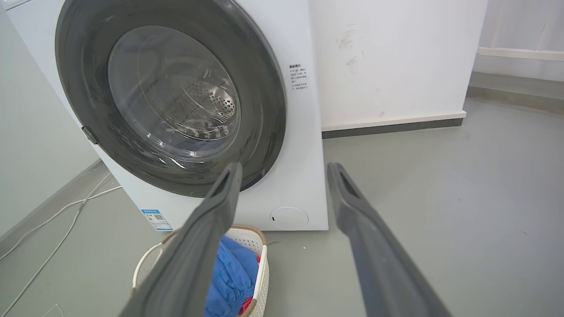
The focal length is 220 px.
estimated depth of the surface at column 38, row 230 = 96.7 centimetres
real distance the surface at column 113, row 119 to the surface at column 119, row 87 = 7.8 centimetres
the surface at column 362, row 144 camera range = 105.6 centimetres
